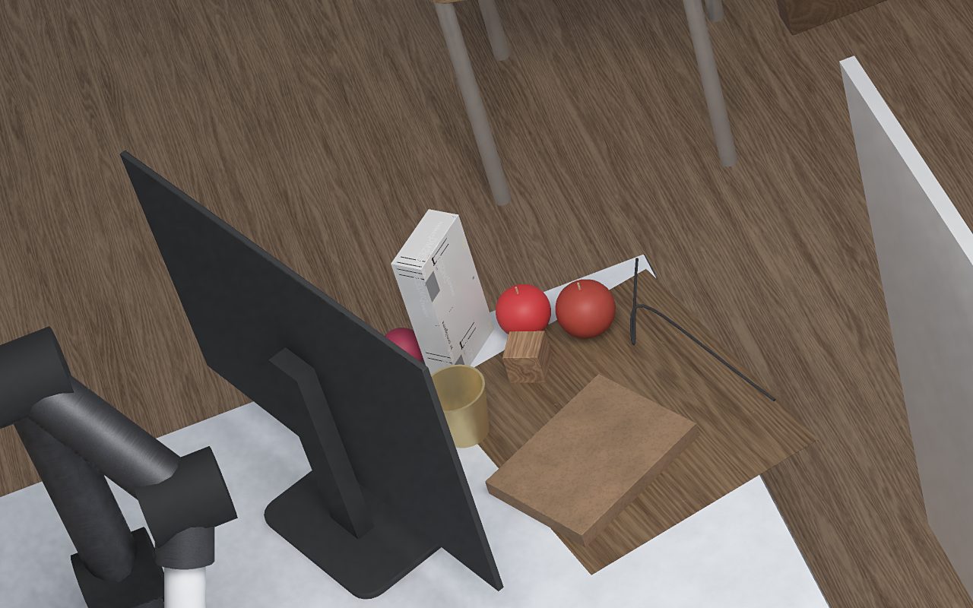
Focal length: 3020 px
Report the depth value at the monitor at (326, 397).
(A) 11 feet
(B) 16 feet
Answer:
A
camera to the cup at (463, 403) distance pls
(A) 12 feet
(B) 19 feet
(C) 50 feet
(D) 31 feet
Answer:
A
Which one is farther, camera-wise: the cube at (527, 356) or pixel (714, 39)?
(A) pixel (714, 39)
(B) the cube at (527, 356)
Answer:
A
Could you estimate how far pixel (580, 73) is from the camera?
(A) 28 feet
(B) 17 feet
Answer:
B
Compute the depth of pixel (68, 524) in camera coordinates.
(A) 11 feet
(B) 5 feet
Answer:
A
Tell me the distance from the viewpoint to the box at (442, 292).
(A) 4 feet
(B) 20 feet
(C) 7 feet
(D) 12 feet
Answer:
D
